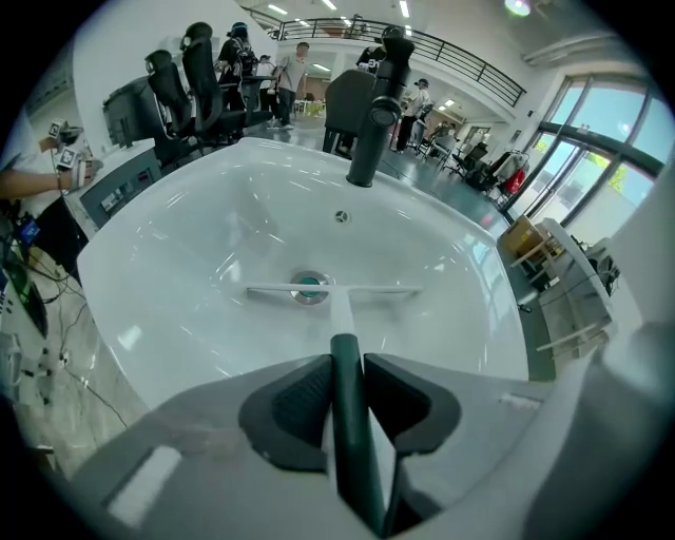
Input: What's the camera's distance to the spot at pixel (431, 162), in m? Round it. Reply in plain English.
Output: The spot at pixel (431, 162) appears at a camera distance of 2.98 metres.
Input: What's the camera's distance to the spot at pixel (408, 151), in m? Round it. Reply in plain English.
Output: The spot at pixel (408, 151) appears at a camera distance of 3.04 metres.
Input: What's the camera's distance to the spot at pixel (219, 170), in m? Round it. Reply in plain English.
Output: The spot at pixel (219, 170) appears at a camera distance of 0.20 metres.
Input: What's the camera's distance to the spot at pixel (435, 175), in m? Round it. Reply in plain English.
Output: The spot at pixel (435, 175) appears at a camera distance of 2.31 metres.
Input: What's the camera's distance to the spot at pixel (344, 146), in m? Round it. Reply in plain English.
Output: The spot at pixel (344, 146) appears at a camera distance of 1.67 metres.
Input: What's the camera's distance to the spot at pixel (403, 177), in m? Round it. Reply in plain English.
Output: The spot at pixel (403, 177) appears at a camera distance of 1.72 metres.
